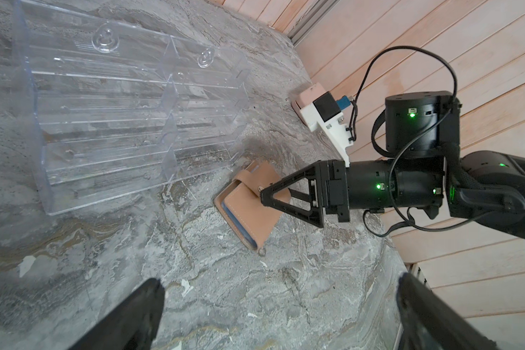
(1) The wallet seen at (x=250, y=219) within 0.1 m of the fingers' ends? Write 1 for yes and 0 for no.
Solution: 0
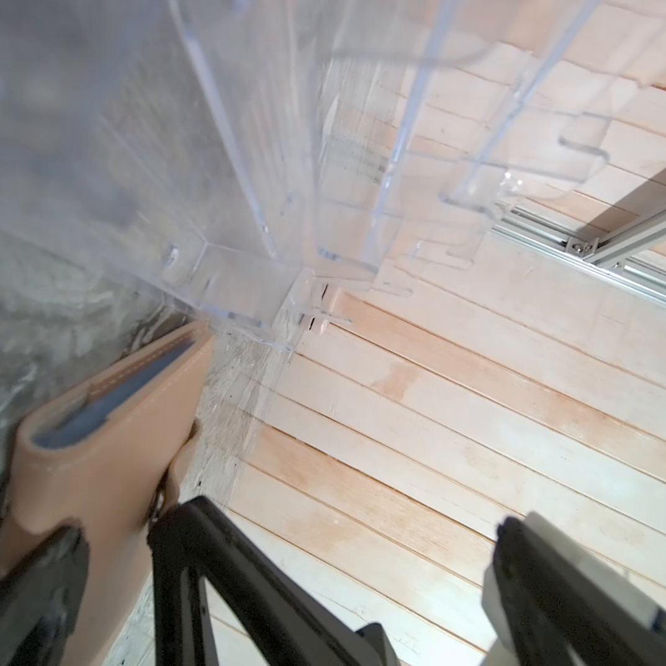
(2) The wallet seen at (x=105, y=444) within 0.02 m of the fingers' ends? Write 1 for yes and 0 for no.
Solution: 0
